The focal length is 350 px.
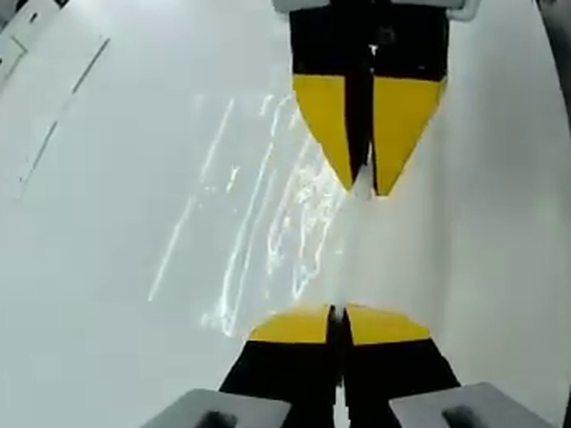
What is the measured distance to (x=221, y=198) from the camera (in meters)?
0.241

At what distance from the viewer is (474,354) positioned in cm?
14.4

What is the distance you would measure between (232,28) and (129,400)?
35.3 cm

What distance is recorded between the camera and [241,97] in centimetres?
27.3

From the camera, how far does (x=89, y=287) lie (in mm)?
263

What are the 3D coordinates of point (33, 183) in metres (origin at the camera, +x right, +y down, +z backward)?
(-0.343, -0.020, -0.381)

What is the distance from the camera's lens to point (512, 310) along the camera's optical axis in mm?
143

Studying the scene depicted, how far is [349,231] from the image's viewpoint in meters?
0.195

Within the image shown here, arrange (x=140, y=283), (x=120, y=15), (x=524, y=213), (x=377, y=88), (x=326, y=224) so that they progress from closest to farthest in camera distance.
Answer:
(x=377, y=88), (x=524, y=213), (x=326, y=224), (x=140, y=283), (x=120, y=15)

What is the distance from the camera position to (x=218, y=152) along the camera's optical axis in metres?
0.259

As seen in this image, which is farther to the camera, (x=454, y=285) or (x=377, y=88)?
(x=454, y=285)

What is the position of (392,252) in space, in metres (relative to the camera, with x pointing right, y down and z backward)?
(0.056, 0.022, -0.181)

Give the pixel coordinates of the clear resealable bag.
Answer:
(290, 227)

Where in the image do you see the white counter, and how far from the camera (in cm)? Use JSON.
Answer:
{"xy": [92, 242], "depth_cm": 28.1}

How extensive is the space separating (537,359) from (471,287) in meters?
0.055

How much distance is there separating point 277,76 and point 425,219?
0.167m

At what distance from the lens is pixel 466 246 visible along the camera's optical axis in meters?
0.164

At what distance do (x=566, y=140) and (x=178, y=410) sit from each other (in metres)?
0.225

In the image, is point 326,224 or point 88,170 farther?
point 88,170
